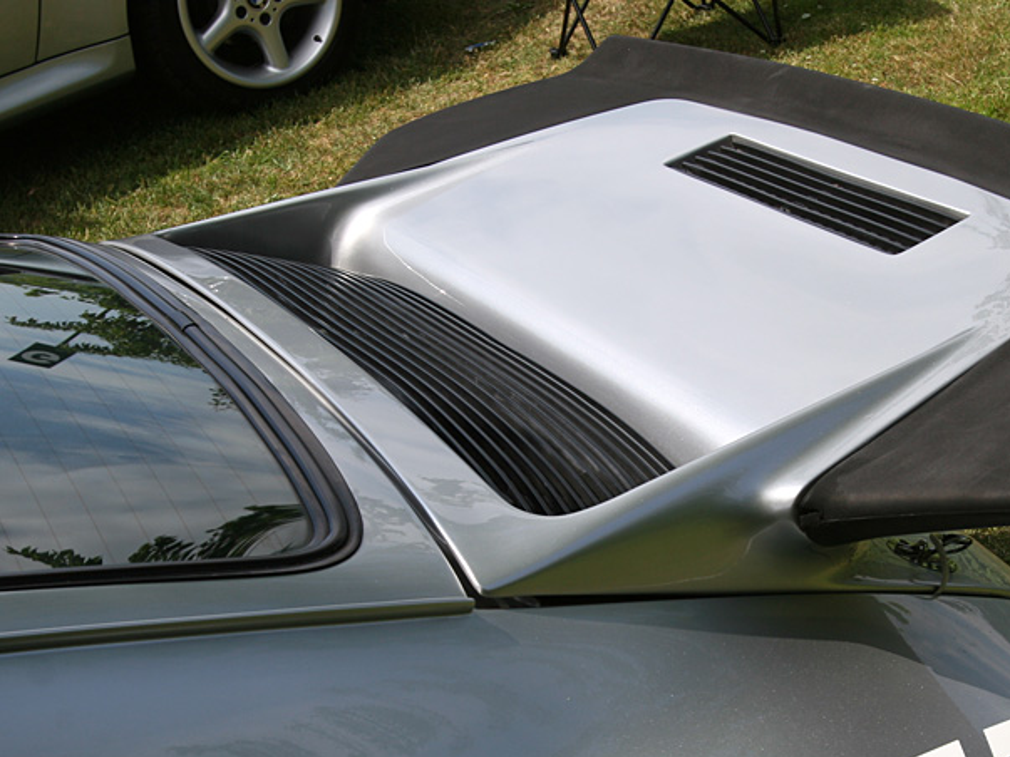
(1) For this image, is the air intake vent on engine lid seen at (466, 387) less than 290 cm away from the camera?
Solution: yep
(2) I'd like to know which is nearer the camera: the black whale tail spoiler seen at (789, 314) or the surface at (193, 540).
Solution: The closer one is the surface at (193, 540).
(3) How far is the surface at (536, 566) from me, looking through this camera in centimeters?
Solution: Somewhere near 125 cm.
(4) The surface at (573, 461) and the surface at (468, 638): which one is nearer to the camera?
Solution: The surface at (468, 638), by the look of it.
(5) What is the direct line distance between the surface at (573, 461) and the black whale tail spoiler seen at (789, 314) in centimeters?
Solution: About 23 cm apart.
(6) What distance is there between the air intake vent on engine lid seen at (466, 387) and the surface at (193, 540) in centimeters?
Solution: approx 36 cm
